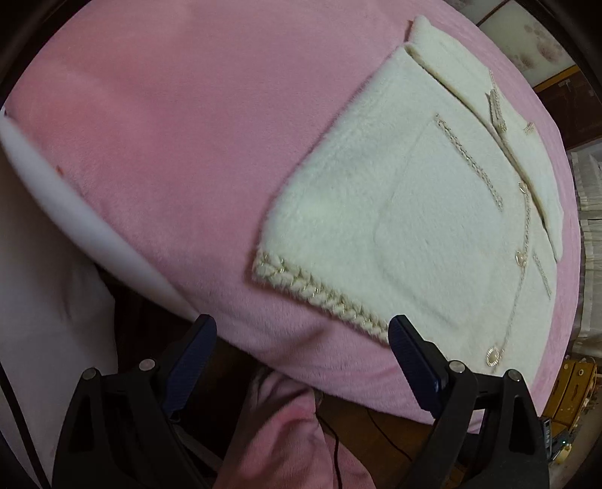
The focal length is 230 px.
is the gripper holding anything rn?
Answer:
Doesn't look like it, the fingers are open.
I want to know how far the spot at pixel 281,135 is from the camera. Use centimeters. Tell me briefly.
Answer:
17.1 cm, roughly.
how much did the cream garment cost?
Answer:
The photo can't tell me what it cost.
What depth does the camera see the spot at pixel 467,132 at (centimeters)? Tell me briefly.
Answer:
Estimated at 22.6 cm.
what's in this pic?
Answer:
A wide-angle view of a cream fuzzy garment with braided trim lying on a pink plush surface, with two dark gripper fingers at the bottom.
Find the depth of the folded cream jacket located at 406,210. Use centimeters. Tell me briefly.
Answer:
Depth: 18.8 cm.
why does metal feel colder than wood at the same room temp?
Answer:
Metal conducts heat away from your skin faster than wood does.
